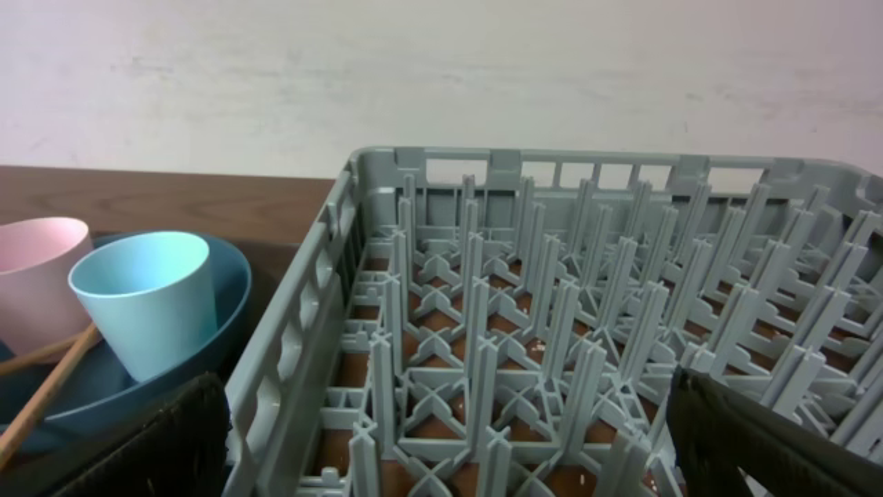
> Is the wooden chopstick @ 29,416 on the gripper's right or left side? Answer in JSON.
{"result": "left"}
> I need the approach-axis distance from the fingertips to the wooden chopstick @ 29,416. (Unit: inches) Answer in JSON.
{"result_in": 3.5}
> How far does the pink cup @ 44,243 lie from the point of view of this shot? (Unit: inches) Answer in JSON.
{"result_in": 12.2}
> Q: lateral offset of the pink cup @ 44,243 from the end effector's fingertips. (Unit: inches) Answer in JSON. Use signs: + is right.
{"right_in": -10.8}
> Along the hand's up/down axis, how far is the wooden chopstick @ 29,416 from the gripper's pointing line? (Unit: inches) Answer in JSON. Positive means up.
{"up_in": -3.7}
